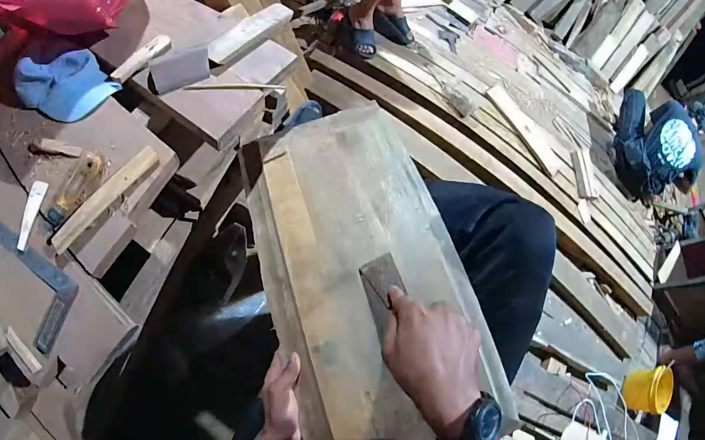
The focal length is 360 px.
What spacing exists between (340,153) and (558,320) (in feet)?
4.89

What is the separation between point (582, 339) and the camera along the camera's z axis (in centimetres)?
150.8

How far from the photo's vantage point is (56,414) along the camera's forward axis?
0.42 metres

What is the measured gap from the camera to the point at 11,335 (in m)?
0.31

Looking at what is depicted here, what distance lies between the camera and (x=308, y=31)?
160.3 centimetres

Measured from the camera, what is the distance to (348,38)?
57.14 inches

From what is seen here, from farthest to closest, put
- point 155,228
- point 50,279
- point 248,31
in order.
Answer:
point 155,228 → point 248,31 → point 50,279

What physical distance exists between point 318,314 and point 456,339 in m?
0.22

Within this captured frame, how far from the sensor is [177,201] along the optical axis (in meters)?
0.62

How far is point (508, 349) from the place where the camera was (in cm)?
43.9

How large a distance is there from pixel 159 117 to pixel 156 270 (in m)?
0.30

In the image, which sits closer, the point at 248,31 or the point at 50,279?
the point at 50,279

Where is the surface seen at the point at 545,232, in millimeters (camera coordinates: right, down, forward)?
(281, 13, 466)

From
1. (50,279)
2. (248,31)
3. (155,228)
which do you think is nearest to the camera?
(50,279)

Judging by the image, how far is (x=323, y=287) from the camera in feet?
1.60

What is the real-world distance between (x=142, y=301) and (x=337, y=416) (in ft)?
1.52

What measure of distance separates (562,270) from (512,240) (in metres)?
1.39

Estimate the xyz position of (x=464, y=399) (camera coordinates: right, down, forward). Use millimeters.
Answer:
(103, 156, 277)

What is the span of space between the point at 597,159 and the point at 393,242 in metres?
2.29

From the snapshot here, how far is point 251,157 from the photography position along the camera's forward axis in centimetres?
64.0

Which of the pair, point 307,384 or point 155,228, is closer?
point 307,384

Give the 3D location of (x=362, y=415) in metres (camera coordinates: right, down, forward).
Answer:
(0.016, 0.240, 0.394)
